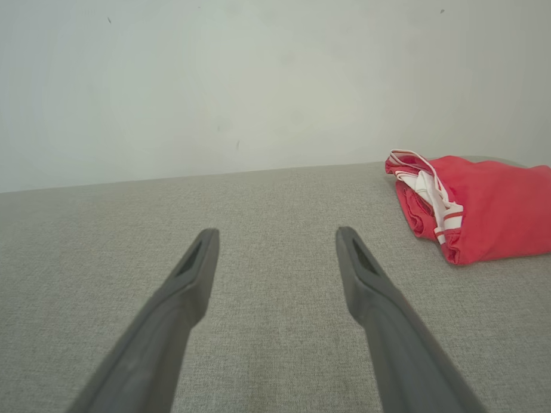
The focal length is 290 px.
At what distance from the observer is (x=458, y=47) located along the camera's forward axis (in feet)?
1.685

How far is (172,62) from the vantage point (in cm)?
56.6

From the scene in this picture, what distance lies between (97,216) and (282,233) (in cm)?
24.5

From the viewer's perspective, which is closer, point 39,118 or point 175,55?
point 175,55

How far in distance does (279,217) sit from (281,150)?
327mm

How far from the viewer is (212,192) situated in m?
0.405

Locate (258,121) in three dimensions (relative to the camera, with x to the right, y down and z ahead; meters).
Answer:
(-0.033, -0.170, 0.601)

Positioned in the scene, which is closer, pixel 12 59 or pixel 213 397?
pixel 213 397

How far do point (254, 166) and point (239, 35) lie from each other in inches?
9.41

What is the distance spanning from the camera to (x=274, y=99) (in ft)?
1.902

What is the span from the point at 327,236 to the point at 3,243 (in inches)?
14.78

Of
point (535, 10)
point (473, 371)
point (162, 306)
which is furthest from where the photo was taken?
point (535, 10)

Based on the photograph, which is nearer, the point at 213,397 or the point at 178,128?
the point at 213,397

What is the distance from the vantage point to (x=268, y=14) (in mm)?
519

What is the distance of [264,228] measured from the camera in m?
0.307

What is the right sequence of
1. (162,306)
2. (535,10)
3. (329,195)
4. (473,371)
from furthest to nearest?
(535,10)
(329,195)
(473,371)
(162,306)

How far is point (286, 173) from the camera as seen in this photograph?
446 mm

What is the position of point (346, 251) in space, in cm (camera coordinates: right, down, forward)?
(2.4, 1.5, 9.6)

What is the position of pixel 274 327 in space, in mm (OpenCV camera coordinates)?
(0, 88, 206)

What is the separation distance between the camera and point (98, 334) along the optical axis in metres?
0.218

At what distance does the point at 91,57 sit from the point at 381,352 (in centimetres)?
69.8

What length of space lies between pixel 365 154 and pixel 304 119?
0.145m

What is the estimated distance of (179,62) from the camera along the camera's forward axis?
1.853ft
